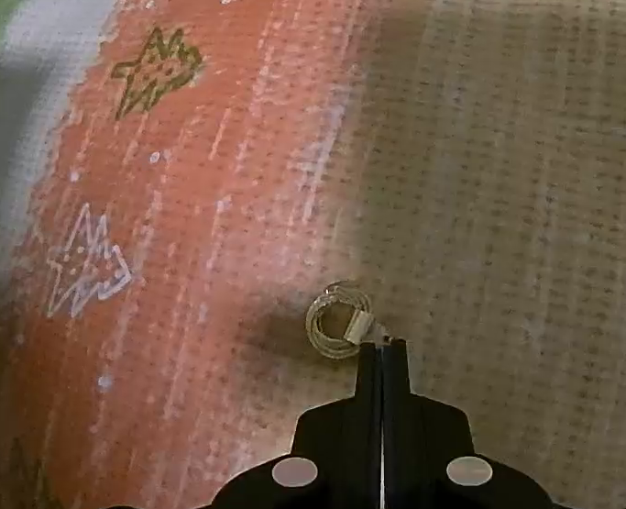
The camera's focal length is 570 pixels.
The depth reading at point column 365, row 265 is 14.4 centimeters.
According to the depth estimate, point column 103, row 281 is 16.9 centimeters from the camera.
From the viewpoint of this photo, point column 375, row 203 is 14.8 centimeters away.
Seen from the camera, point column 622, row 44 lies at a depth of 13.5 centimeters.
